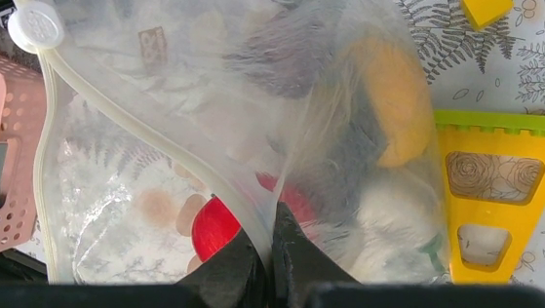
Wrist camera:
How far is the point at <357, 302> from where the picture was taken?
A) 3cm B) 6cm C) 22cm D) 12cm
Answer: A
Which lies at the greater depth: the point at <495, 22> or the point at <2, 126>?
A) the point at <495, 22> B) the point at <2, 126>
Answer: B
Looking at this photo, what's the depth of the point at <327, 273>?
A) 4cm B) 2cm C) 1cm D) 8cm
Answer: D
